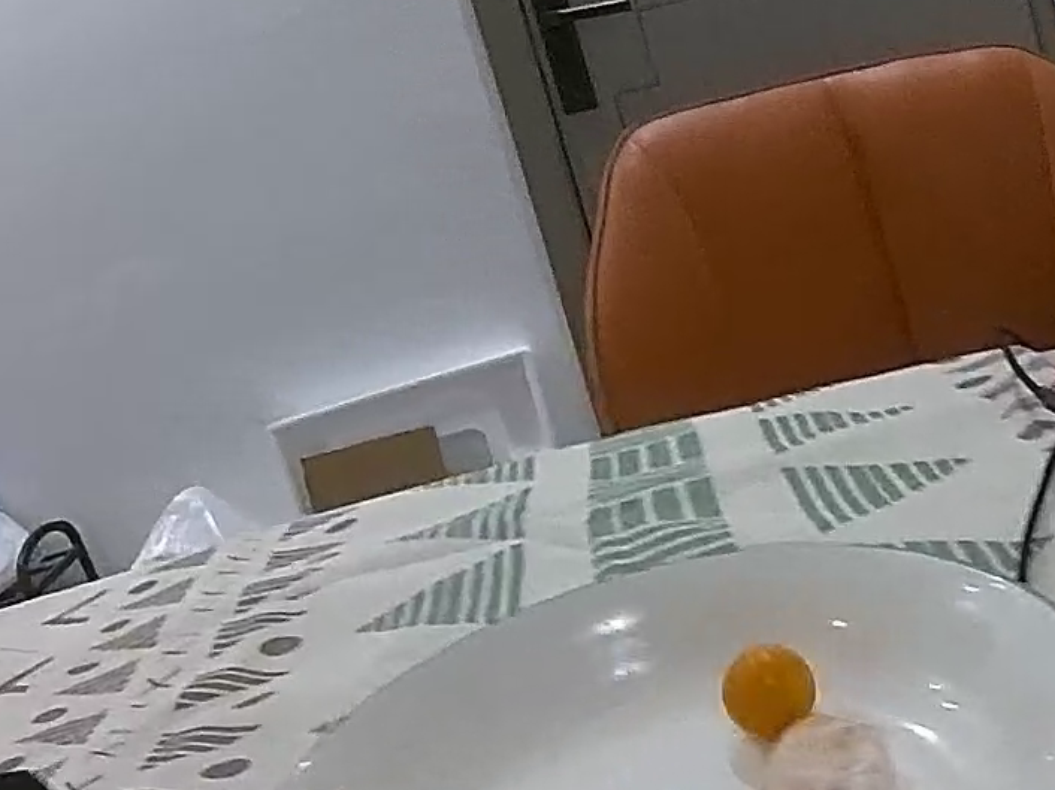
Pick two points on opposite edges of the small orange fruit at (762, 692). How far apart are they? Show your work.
True size ≈ 2.4 cm
Opposite edges: (730, 718), (803, 660)
Size in the image = √((803 − 730)² + (718 − 660)²) = 93 px
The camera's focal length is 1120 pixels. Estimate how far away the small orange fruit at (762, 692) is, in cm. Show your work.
Depth = focal length × true size ÷ size in the image = 1120 × 2.4 ÷ 93 = 28.9 cm
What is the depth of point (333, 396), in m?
1.84
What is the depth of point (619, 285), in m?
0.76
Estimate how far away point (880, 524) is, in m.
0.41
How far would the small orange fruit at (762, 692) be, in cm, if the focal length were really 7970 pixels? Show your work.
Depth = focal length × true size ÷ size in the image = 7970 × 2.4 ÷ 93 = 205.7 cm
